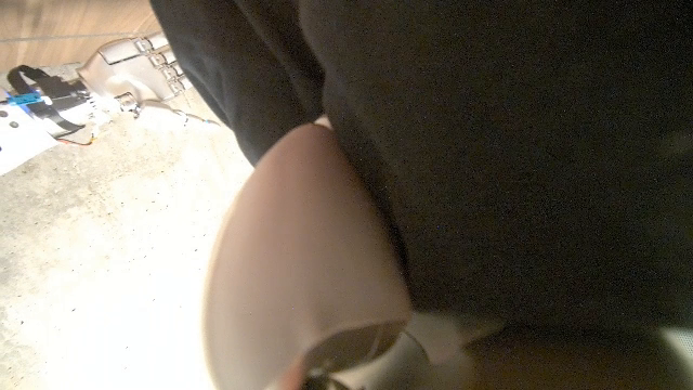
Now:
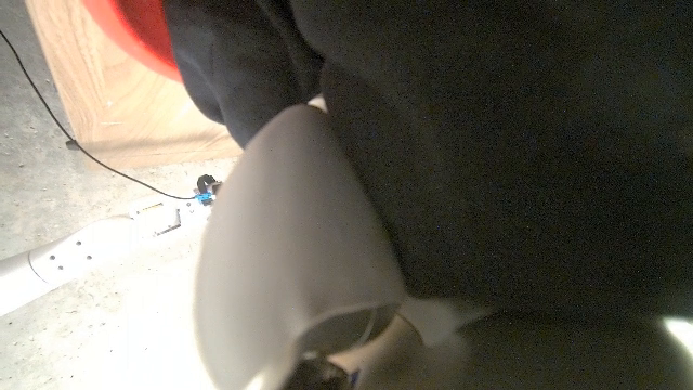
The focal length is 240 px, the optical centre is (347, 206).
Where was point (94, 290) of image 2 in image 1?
out of view
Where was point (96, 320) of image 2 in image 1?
out of view
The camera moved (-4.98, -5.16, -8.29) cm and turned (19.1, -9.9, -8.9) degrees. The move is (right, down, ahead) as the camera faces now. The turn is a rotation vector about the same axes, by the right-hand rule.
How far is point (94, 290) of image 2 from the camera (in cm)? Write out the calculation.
Same point in image 1: out of view, so can't triangulate
Estimated depth ~ 64.4 cm
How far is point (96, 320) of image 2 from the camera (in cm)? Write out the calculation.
Same point in image 1: out of view, so can't triangulate
Estimated depth ~ 63.6 cm
